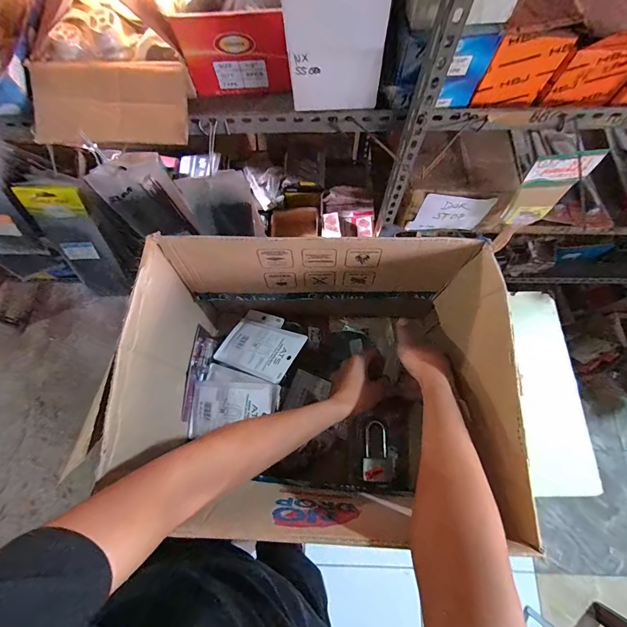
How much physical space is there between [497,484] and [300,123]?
0.534m

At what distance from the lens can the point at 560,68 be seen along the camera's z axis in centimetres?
45.0

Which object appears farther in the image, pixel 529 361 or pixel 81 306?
pixel 81 306

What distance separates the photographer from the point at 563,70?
17.83 inches

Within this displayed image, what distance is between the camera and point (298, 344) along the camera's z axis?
58.4cm

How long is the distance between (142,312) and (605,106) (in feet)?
2.337

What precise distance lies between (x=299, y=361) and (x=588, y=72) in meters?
0.619

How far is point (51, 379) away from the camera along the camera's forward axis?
142.3 cm

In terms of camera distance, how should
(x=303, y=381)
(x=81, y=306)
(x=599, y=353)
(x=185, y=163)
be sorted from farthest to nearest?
(x=81, y=306), (x=599, y=353), (x=185, y=163), (x=303, y=381)

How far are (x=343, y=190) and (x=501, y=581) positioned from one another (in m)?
0.952

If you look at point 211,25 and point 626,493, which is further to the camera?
point 626,493

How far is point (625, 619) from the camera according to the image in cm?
109.4

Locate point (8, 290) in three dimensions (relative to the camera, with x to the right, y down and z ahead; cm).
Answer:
(-130.2, -10.0, 146.4)

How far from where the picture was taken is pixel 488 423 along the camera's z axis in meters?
0.415

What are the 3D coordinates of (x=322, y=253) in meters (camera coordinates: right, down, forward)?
(0.012, -0.082, 0.465)

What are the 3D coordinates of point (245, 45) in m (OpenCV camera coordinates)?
(-0.091, -0.359, 0.459)

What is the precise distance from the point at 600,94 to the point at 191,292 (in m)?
0.673

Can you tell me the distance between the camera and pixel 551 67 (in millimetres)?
446

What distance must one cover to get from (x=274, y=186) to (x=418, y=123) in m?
0.600

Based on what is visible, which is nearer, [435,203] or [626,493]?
[435,203]

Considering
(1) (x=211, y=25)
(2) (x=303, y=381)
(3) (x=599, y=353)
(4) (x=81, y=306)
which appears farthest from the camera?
(4) (x=81, y=306)

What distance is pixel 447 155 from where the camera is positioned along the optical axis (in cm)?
65.3

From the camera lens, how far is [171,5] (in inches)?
17.60
